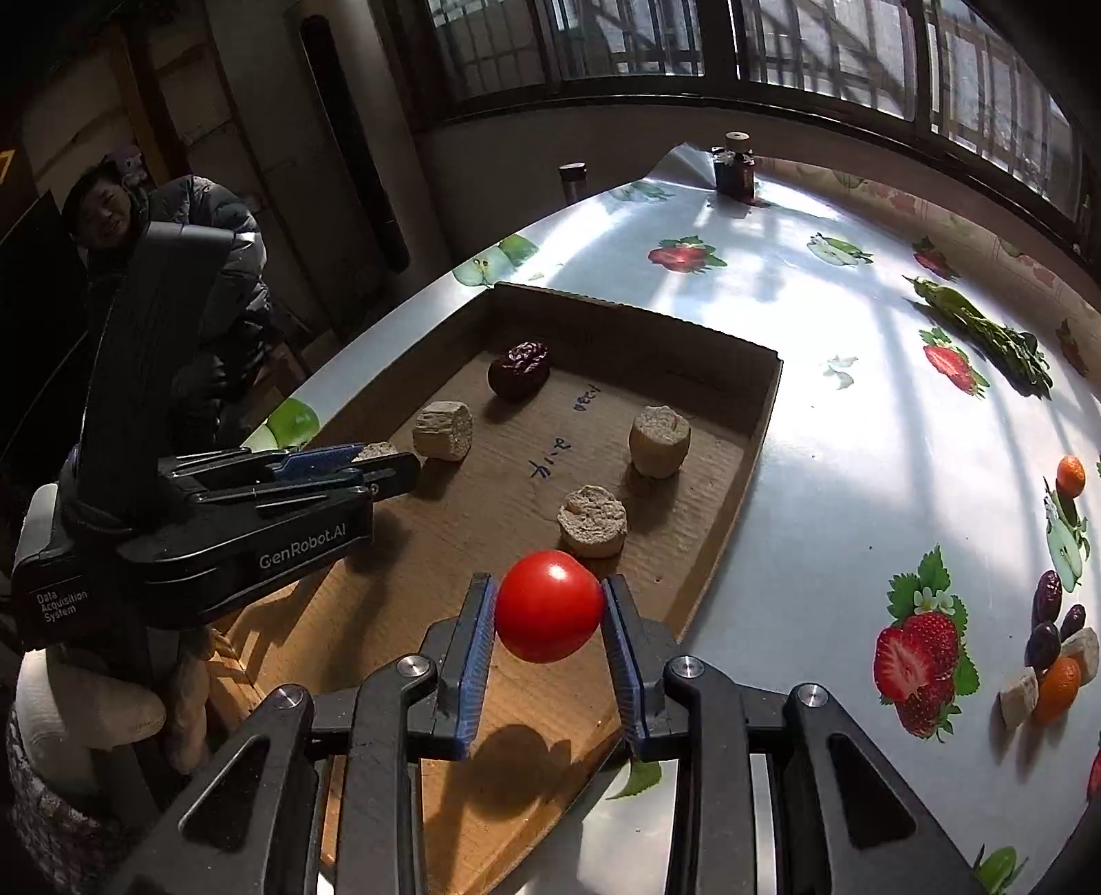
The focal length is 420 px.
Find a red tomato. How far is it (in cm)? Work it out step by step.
Position in the image: (548, 597)
Edge pixels: (505, 647), (584, 568)
Size in pixels = √((584 - 505)² + (647 - 568)²) = 112 px
Physical size ≈ 3.0 cm
Depth = focal length × physical size / size in pixels = 420 × 3.0 / 112 = 11.2 cm
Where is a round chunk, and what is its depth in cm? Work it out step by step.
Position in the image: (590, 517)
Edge pixels: (592, 485), (592, 557)
Size in pixels = 557 - 485 = 72 px
Physical size ≈ 3.0 cm
Depth = focal length × physical size / size in pixels = 420 × 3.0 / 72 = 17.5 cm
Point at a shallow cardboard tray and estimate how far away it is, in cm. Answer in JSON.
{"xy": [475, 514], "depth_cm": 20.3}
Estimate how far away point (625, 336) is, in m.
0.24
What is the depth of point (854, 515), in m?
0.17
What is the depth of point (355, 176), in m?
1.28
